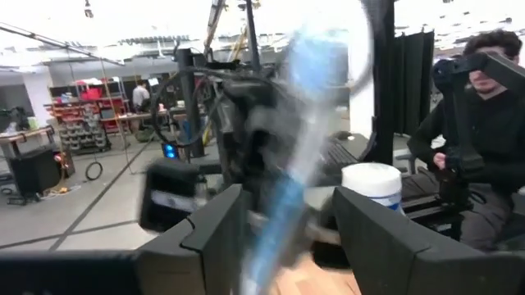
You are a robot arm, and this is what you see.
[request] If the gripper moves 8 in in the direction it points, is it still short of the white bottle, or not?
[reply] yes
[request] Please say if the white bottle is on the left or right of the tool.
[reply] right
